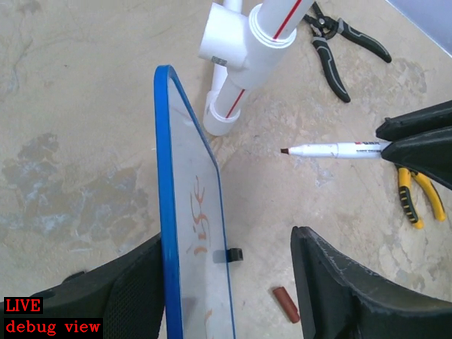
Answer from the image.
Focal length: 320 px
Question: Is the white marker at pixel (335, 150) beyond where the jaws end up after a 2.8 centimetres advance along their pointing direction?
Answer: yes

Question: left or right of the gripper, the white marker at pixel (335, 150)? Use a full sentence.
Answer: Relative to the end effector, the white marker at pixel (335, 150) falls on the right.

